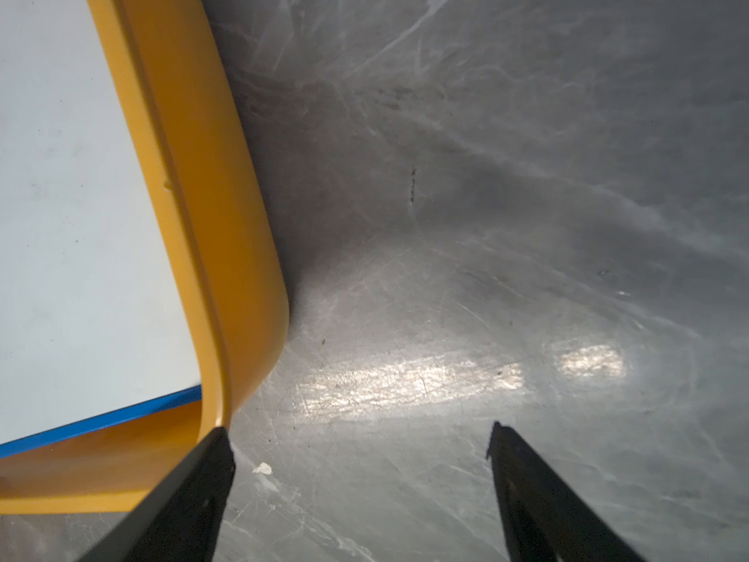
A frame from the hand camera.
Measured left/right from the fingertips, the whiteboard at (38, 328) sits 0.160 meters left.
Measured along the approach axis, the fingertips are short of the whiteboard at (38, 328) by 0.069 meters.
